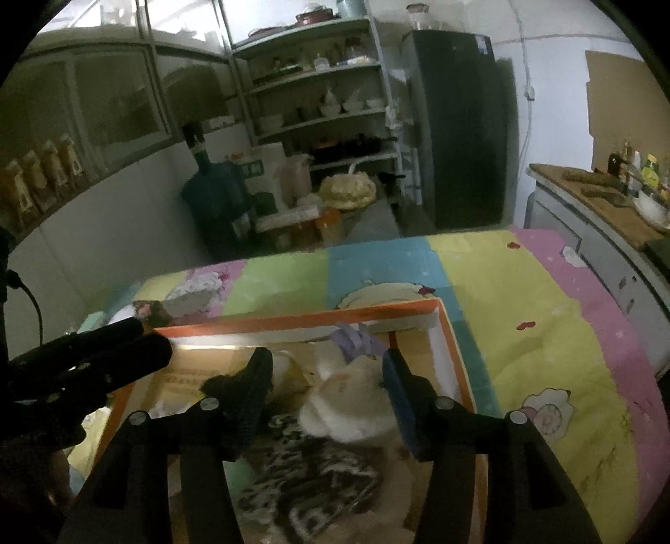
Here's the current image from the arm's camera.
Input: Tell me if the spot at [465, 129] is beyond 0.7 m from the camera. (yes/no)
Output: yes
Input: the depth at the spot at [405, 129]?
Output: Its depth is about 1.63 m.
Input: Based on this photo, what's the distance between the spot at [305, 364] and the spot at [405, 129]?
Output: Just about 1.97 m.
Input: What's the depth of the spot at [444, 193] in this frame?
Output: Roughly 1.61 m from the viewpoint.
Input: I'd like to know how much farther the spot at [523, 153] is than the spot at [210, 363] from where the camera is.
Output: Estimated 1.05 m.
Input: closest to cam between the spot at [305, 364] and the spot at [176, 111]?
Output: The spot at [305, 364] is nearer.
